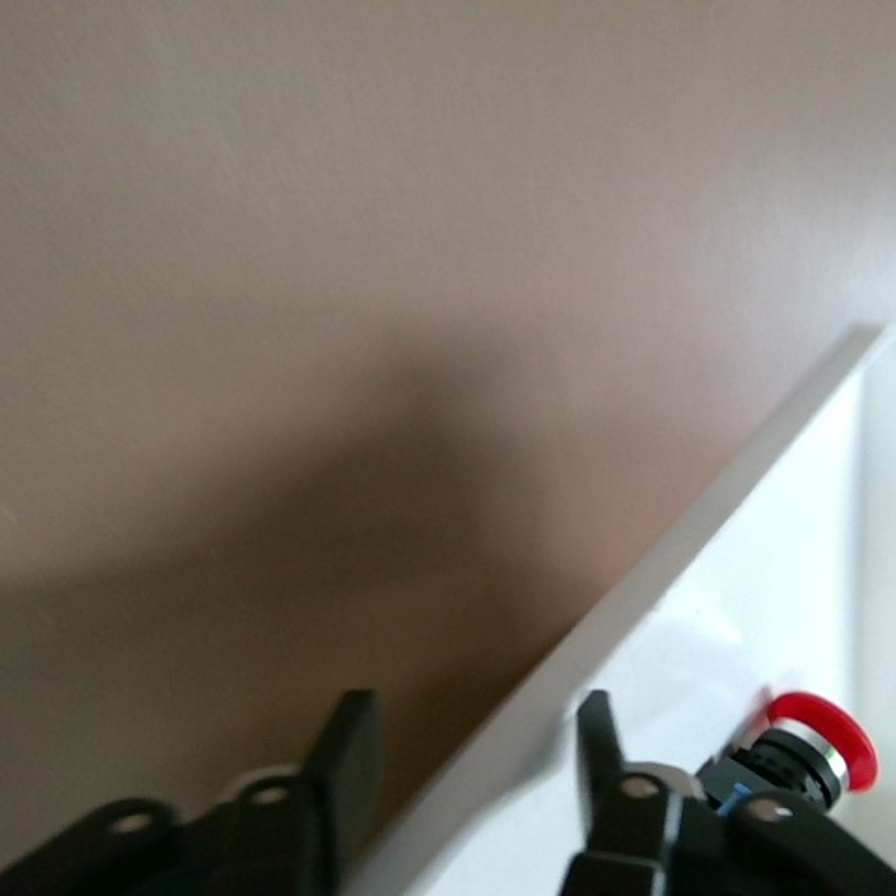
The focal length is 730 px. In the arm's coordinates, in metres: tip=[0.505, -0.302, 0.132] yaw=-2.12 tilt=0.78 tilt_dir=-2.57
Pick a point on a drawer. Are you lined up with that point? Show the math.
Drawer: pixel (891, 562)
Spot straight below the gripper: (477, 729)
Error right in the image ~ 0.229 m
Error up in the image ~ -0.050 m, ignoring height (the point only appears above the landing spot because of the viewpoint)
Image right, in the arm's axes = (cos(yaw), sin(yaw)) = (cos(-2.12), sin(-2.12)) = (-0.522, -0.853)
Image up, in the arm's axes = (-sin(yaw), cos(yaw)) = (0.853, -0.522)
Move = error right * image right + error up * image up = 0.229 * (-0.522, -0.853) + (-0.050) * (0.853, -0.522) = (-0.162, -0.169) m
Target = tip + move = (0.505, -0.302) + (-0.162, -0.169) = (0.343, -0.471) m
Distance to move = sqrt((-0.162)**2 + (-0.169)**2) = 0.234 m
Lined up (within 0.02 m)? 0.234 >= 0.02, so no
